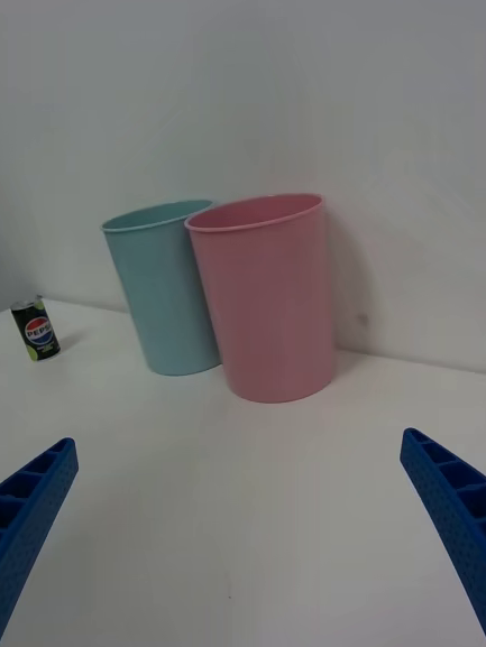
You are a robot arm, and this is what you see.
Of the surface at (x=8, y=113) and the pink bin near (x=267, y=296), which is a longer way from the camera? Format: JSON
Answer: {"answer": "surface at (x=8, y=113)"}
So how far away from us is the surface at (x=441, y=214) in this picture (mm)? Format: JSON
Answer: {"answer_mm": 476}
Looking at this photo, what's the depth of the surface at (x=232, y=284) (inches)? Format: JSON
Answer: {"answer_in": 18.7}
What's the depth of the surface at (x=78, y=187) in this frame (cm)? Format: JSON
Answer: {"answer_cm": 82.0}
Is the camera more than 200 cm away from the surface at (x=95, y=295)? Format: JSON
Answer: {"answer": false}
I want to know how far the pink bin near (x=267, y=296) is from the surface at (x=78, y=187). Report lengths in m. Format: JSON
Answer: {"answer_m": 0.534}
